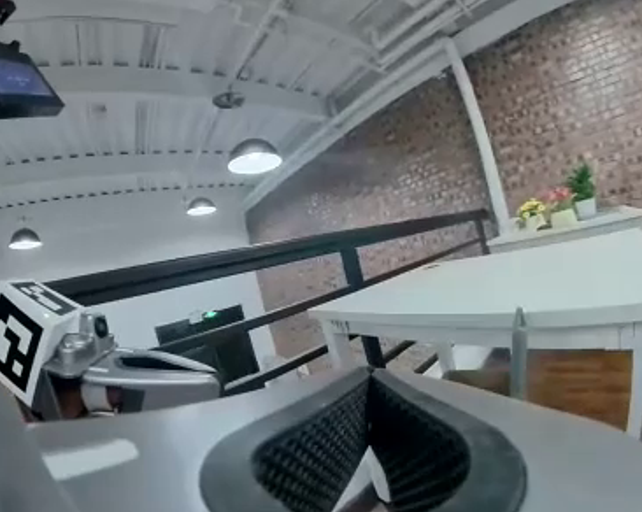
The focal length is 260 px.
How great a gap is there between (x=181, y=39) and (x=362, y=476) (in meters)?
3.058

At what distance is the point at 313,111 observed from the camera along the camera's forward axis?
2.975m

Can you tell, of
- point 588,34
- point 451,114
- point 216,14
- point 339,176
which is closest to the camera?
point 588,34

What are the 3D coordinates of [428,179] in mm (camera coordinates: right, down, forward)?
(1001, -725, 2294)

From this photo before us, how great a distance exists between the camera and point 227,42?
1.929 metres

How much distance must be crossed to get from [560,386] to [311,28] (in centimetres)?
289.4

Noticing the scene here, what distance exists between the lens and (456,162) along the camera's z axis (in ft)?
6.633

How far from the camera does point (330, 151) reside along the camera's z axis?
3.377 meters

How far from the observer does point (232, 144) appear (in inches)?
154.42

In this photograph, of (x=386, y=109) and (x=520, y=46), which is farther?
(x=386, y=109)

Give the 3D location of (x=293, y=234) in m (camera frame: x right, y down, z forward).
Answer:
(-0.467, -0.369, 4.539)

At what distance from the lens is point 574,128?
1.199 metres

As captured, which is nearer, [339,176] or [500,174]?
[500,174]

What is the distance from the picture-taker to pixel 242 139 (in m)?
3.834

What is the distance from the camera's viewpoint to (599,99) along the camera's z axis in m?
0.999

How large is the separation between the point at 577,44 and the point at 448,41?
1045 millimetres

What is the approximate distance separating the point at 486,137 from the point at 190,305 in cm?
585.2

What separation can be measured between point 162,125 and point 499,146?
371.6 centimetres

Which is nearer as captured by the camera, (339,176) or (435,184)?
(435,184)

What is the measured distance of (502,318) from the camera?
0.334 m

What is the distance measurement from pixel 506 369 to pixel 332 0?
8.824ft

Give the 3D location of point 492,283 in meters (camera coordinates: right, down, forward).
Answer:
(0.371, 0.064, 0.503)

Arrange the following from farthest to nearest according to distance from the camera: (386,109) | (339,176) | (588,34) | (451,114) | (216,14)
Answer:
1. (339,176)
2. (386,109)
3. (451,114)
4. (216,14)
5. (588,34)
